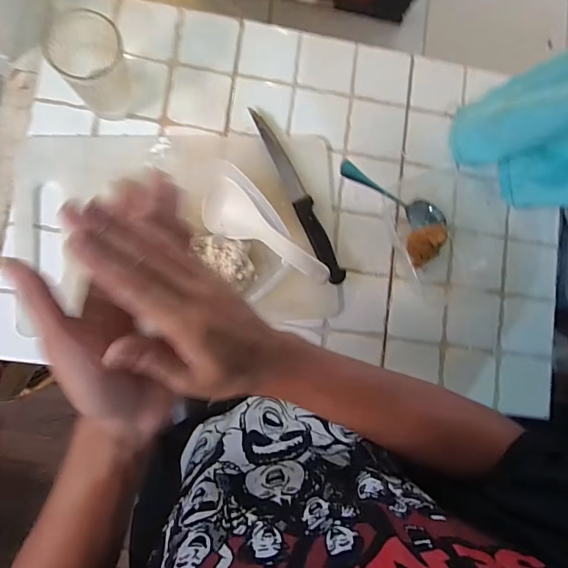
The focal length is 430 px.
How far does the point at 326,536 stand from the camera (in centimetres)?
27.1

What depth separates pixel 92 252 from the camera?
255 millimetres

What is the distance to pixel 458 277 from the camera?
60.4 centimetres

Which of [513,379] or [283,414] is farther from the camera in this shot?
[513,379]

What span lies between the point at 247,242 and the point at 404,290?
0.748ft

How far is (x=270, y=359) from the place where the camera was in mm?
325

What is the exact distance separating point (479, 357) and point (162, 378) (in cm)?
47.6

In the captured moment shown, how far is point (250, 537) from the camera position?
28.3cm

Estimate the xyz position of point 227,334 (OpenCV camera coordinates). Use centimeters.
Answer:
(-3.9, 3.4, 28.9)

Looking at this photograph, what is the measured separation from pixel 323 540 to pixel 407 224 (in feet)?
1.394

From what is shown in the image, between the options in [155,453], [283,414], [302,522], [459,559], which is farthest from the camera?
[155,453]

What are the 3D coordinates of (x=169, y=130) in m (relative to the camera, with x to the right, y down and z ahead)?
(-0.153, -0.203, 0.565)

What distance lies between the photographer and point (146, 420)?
290mm

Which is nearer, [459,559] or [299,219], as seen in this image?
[459,559]

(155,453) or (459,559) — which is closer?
(459,559)

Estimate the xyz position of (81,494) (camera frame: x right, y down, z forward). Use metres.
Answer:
(-0.139, 0.144, 0.291)

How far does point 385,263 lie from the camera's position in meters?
0.591

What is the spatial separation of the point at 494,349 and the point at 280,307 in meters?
0.312

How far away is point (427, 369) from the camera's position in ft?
1.923

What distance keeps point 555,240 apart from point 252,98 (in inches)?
19.12

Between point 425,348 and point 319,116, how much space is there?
356 millimetres

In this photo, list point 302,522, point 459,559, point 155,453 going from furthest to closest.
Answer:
point 155,453, point 302,522, point 459,559

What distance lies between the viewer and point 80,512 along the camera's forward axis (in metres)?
0.293
